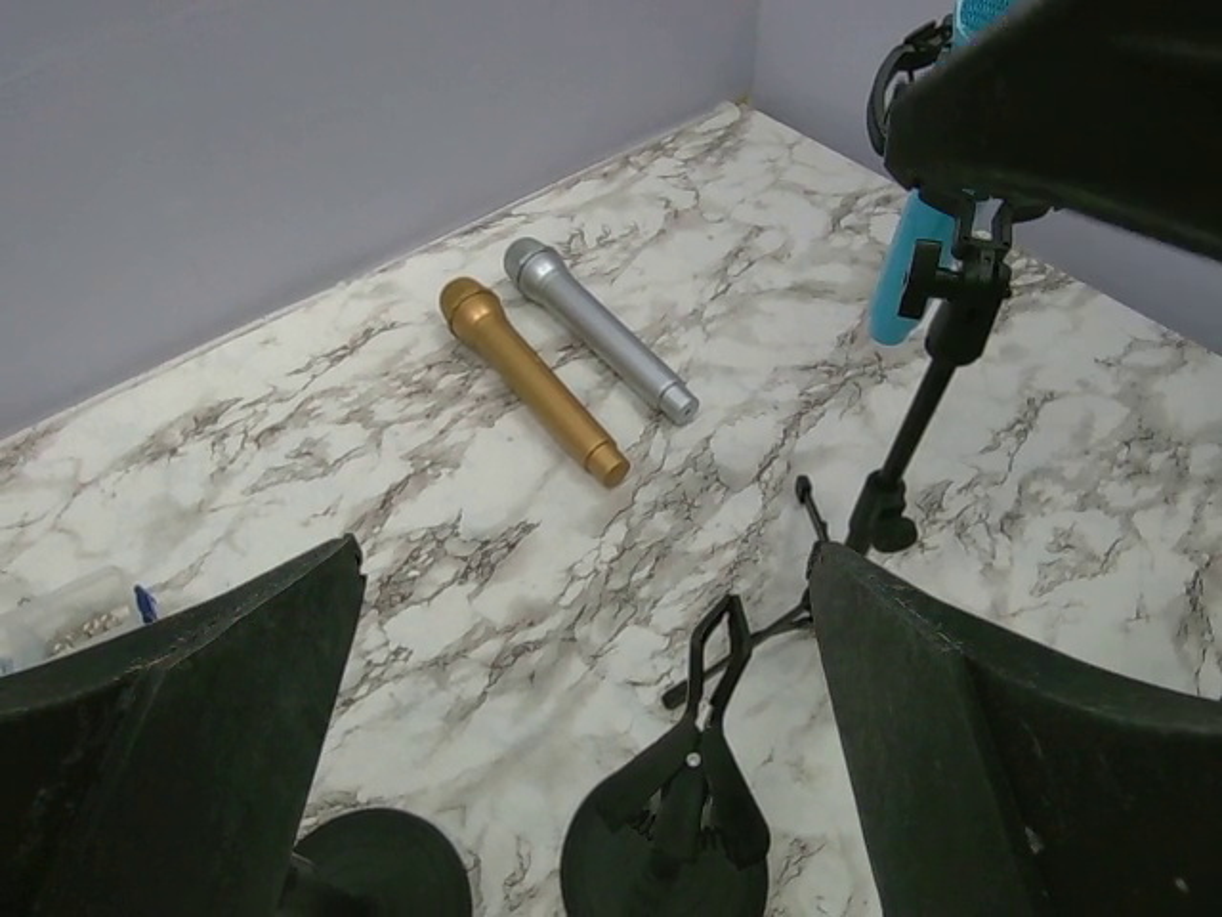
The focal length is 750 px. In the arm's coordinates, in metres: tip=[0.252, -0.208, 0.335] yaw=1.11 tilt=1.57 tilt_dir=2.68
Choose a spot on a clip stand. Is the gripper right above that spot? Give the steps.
Clip stand: at (669, 839)
Going straight down, the gripper lands at: (607, 882)
Error right in the picture ≈ 0.022 m
Error up in the picture ≈ -0.026 m (as if seen from straight overhead; perspective puts the point's pixel above the landing spot)
Picture right, in the arm's axes = (cos(yaw), sin(yaw)) = (cos(1.11), sin(1.11)) = (0.445, 0.896)
Picture up, in the arm's axes = (-sin(yaw), cos(yaw)) = (-0.896, 0.445)
Move = error right × picture right + error up × picture up = 0.022 × (0.445, 0.896) + (-0.026) × (-0.896, 0.445) = (0.033, 0.008) m
New position = tip + move = (0.252, -0.208) + (0.033, 0.008) = (0.285, -0.200) m
Distance to move = √(0.033² + 0.008²) = 0.034 m
Lined up (within 0.02 m)? 0.034 ≥ 0.02, so no
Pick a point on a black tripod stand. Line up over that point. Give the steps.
Black tripod stand: at (974, 291)
Going straight down, the gripper lands at: (607, 882)
Error right in the picture ≈ 0.133 m
Error up in the picture ≈ 0.136 m
Picture right, in the arm's axes = (cos(yaw), sin(yaw)) = (cos(1.11), sin(1.11)) = (0.445, 0.896)
Picture up, in the arm's axes = (-sin(yaw), cos(yaw)) = (-0.896, 0.445)
Move = error right × picture right + error up × picture up = 0.133 × (0.445, 0.896) + 0.136 × (-0.896, 0.445) = (-0.063, 0.180) m
New position = tip + move = (0.252, -0.208) + (-0.063, 0.180) = (0.189, -0.028) m
Distance to move = √((-0.063)² + 0.180²) = 0.191 m
Lined up before the move (within 0.02 m)? 0.191 ≥ 0.02, so no
